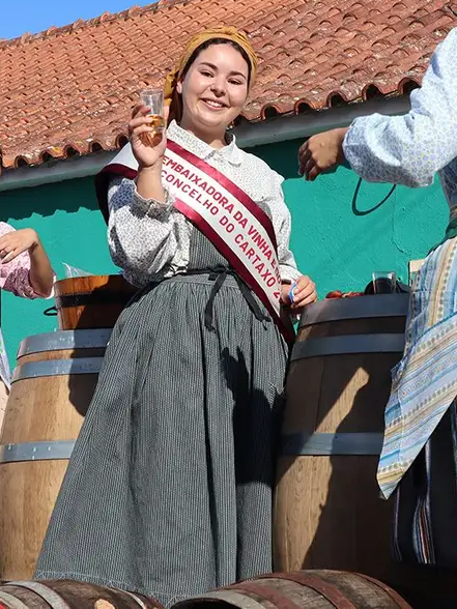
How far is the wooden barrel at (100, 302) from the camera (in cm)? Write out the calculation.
Opposite edges: (55, 291), (135, 291)
Actual size ≈ 24.1 cm
Size in the image = 135 - 55 = 80 px
Focal length ≈ 1370 px
Depth = focal length × actual size / size in the image = 1370 × 24.1 / 80 = 412.7 cm
